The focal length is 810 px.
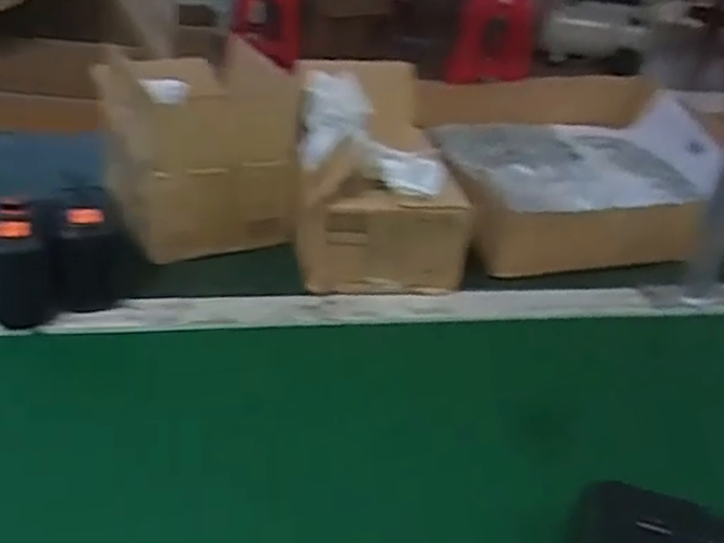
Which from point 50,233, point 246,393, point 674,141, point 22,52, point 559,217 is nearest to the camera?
point 246,393

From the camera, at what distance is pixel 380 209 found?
74.6 centimetres

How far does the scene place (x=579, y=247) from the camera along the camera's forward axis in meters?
0.88

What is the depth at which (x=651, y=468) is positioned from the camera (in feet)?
2.89

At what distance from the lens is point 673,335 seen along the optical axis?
0.90 meters

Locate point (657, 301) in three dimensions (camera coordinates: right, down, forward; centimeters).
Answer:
(31.6, 3.2, 87.5)

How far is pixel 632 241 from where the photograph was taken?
0.87m

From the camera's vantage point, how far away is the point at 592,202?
964mm

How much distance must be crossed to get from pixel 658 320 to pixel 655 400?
3.47 inches

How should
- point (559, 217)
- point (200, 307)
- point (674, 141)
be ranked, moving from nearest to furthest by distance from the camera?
point (200, 307) → point (559, 217) → point (674, 141)

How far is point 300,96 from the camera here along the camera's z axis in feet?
2.70

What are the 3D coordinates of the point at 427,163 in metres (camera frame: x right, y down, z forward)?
(0.068, -0.113, 0.849)

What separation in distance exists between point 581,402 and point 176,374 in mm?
494

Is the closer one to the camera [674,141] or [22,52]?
[674,141]

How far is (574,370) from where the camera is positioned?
2.964 feet

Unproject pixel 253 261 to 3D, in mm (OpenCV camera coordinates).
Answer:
(-117, -11, 869)

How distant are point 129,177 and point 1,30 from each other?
118.5 centimetres

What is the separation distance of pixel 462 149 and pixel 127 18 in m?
1.04

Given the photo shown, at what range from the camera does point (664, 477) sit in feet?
2.83

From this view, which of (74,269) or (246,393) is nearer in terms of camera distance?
(246,393)

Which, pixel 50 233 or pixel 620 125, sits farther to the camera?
pixel 620 125

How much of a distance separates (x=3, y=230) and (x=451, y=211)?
395mm

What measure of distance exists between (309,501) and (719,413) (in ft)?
1.59
